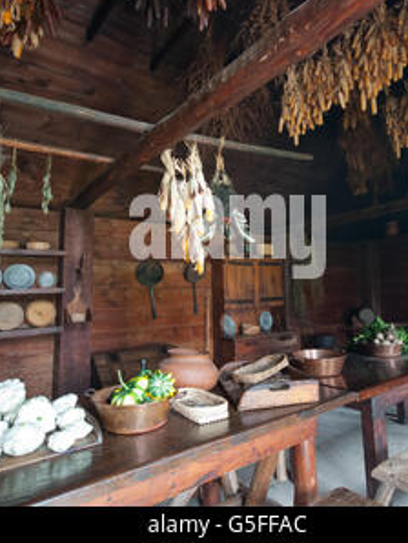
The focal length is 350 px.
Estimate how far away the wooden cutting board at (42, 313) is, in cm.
357.4
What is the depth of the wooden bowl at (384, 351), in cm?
304.5
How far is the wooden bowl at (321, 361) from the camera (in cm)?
227.7
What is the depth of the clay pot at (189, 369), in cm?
197.0
